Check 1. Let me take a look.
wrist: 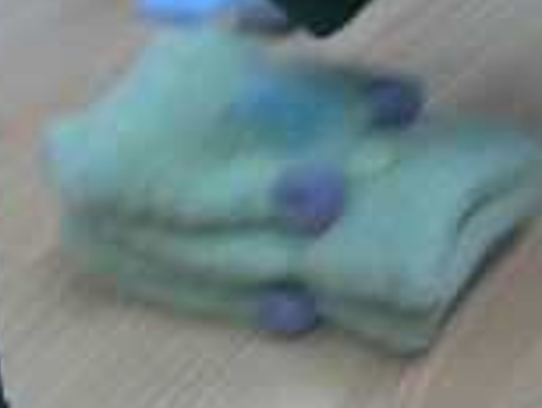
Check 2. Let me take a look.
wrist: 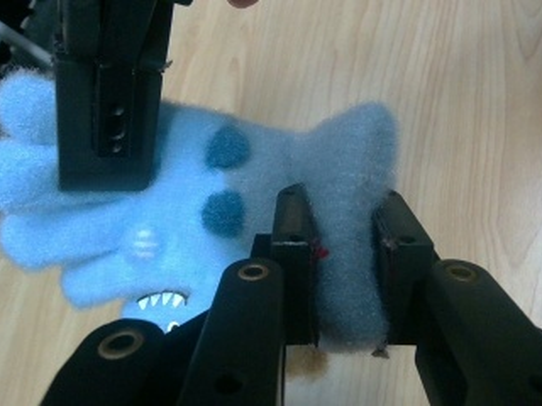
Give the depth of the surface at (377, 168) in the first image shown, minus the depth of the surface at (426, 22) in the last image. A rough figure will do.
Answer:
-6 cm
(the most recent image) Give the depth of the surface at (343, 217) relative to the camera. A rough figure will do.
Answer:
About 8 cm
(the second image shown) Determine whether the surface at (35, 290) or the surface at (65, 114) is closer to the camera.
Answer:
The surface at (65, 114)
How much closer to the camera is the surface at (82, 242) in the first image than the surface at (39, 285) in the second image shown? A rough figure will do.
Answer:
16 cm
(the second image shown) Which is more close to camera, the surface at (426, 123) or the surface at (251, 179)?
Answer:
The surface at (251, 179)
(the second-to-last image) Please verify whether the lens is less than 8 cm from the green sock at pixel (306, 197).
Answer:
No
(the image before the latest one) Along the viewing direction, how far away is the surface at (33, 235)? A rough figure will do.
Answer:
About 24 cm
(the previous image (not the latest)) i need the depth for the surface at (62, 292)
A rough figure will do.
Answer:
About 22 cm
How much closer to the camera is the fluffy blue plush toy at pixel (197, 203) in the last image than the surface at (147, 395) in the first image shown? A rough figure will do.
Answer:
7 cm
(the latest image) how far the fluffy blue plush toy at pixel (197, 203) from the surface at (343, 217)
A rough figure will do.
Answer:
About 4 cm
